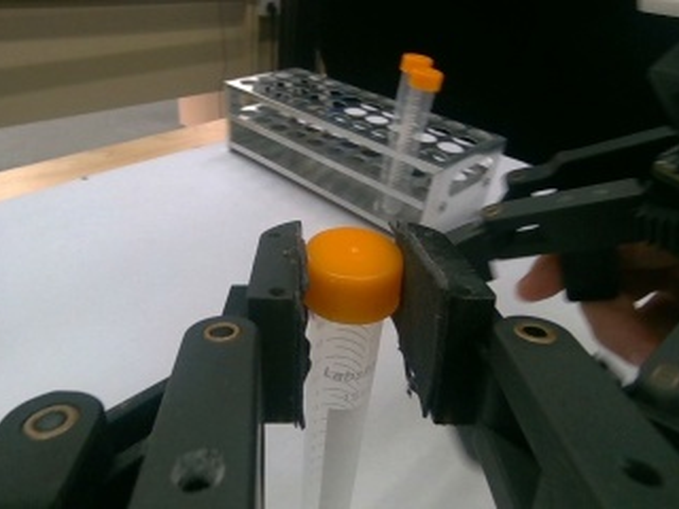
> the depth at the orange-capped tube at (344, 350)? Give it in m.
I'd estimate 0.103 metres.
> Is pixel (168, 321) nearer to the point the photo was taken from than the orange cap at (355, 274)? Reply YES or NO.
NO
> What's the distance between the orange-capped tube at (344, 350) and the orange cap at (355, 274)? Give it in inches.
Estimated: 0.8 inches.
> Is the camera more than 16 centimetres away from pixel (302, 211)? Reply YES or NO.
YES
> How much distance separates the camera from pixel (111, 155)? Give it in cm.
It's about 48.5 centimetres away.
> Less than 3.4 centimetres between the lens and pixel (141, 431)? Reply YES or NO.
NO
